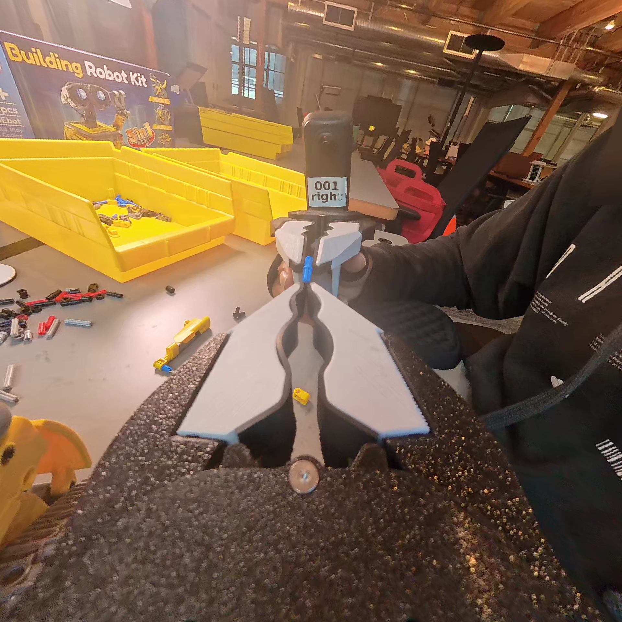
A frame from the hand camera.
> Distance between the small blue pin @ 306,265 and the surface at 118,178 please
about 22.3 in
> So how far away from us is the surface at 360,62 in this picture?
about 193.3 in
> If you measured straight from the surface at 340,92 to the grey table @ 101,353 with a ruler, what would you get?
about 244.9 in
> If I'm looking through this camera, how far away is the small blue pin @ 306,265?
about 5.7 in
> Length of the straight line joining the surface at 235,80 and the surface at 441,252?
about 157.1 in
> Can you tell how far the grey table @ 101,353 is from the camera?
about 9.5 in
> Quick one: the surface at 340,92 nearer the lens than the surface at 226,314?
no
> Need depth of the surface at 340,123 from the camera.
about 8.8 in
